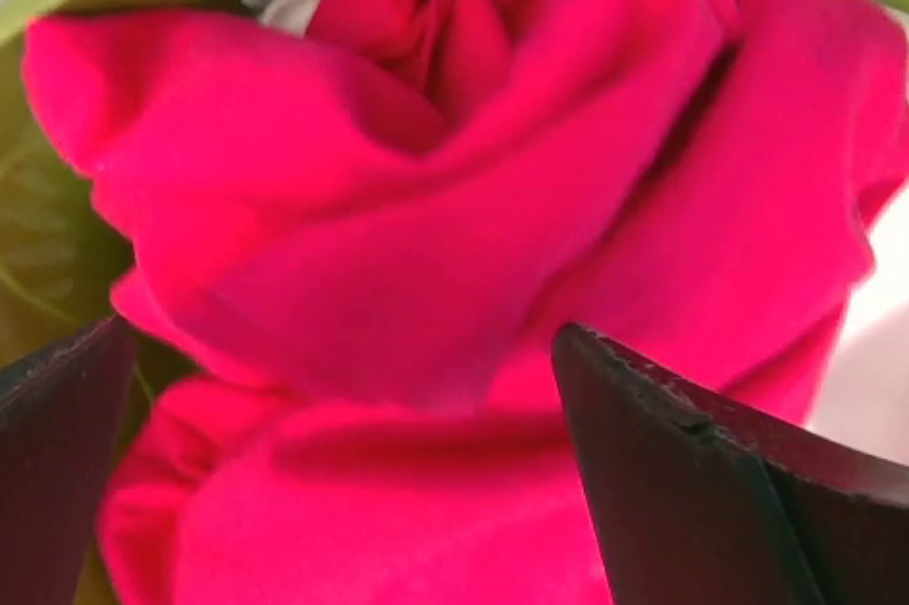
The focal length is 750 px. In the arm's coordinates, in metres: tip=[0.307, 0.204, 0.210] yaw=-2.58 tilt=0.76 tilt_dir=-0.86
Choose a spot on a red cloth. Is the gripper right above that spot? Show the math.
Red cloth: pixel (648, 145)
Where the gripper would land: (361, 318)
Gap right in the image ≈ 0.063 m
Gap up in the image ≈ 0.041 m
Image right, in the arm's axes = (cos(yaw), sin(yaw)) = (cos(-2.58), sin(-2.58)) = (-0.846, -0.533)
Image up, in the arm's axes = (-sin(yaw), cos(yaw)) = (0.533, -0.846)
Move = gap right × image right + gap up × image up = 0.063 × (-0.846, -0.533) + 0.041 × (0.533, -0.846) = (-0.031, -0.068) m
Target = tip + move = (0.307, 0.204) + (-0.031, -0.068) = (0.276, 0.136) m
Length of the move = √((-0.031)² + (-0.068)²) = 0.075 m
Lined up (within 0.02 m)? 0.075 ≥ 0.02, so no
